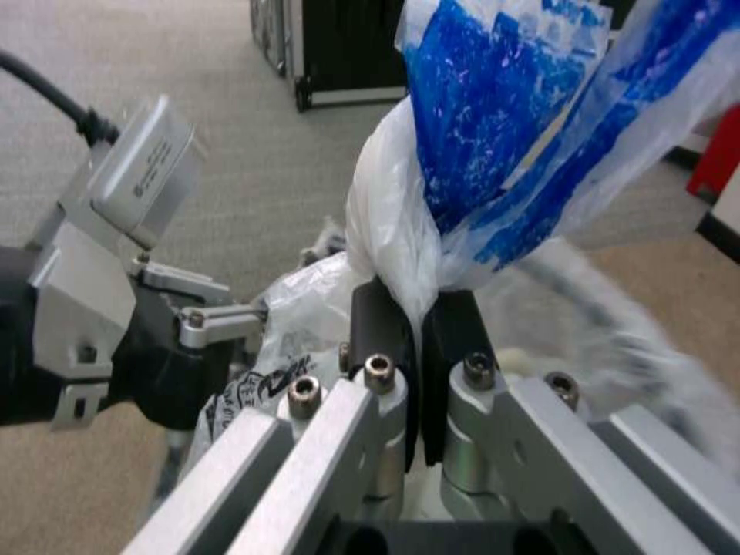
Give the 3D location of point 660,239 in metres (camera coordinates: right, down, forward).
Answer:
(0.654, -0.064, 0.843)

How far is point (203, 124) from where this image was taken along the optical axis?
111.3 cm

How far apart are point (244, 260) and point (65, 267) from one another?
0.623 metres

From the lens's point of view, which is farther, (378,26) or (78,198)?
(378,26)

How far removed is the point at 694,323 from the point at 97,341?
2.925ft

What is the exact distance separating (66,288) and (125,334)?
2.5 centimetres

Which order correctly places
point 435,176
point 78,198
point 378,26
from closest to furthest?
point 435,176, point 78,198, point 378,26

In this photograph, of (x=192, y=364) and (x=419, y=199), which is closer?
(x=419, y=199)

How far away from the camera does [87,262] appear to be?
0.143m

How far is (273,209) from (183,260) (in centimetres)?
21.0

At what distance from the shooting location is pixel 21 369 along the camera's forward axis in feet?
0.432

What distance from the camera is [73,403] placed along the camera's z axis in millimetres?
143

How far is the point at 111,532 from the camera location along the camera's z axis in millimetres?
446

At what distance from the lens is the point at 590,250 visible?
805 mm

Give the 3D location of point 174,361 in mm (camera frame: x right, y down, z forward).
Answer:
(-81, 26, 153)

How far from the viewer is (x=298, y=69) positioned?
1162 mm

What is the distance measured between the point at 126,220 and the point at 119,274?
0.018 metres

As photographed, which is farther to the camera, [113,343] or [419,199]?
[113,343]

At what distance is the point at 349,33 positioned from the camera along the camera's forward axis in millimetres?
1151

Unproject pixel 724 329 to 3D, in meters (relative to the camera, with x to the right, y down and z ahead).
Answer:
(0.648, 0.073, 0.685)

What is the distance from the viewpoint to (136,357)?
0.498ft

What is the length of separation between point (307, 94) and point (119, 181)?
45.07 inches

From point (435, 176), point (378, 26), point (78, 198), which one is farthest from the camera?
point (378, 26)
